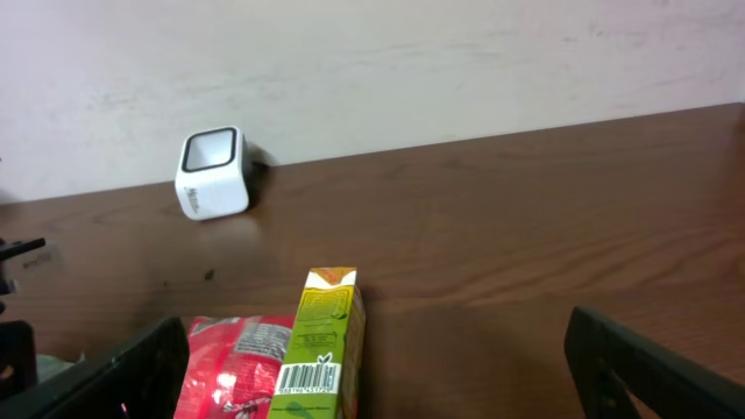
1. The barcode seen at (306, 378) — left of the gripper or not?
yes
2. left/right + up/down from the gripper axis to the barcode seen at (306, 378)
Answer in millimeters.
left 36, down 107
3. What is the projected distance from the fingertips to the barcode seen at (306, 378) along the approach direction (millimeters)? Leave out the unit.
83
